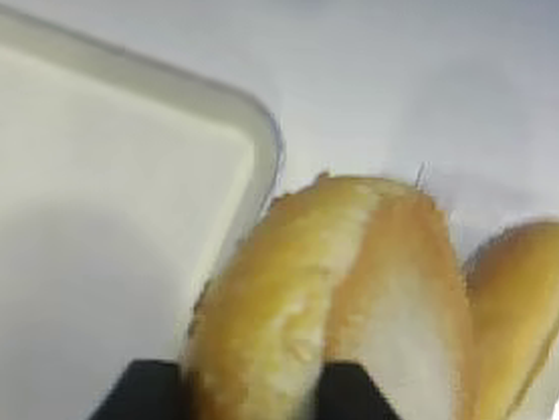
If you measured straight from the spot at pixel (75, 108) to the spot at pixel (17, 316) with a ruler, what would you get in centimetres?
9.0 centimetres

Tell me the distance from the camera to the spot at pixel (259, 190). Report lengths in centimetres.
39.8 centimetres

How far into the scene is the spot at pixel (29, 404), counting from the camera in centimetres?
38.7 centimetres

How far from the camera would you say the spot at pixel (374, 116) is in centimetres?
40.0 centimetres

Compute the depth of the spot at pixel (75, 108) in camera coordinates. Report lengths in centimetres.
41.5 centimetres

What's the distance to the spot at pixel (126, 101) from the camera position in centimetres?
41.3 centimetres

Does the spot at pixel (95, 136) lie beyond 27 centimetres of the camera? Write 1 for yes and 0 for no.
1

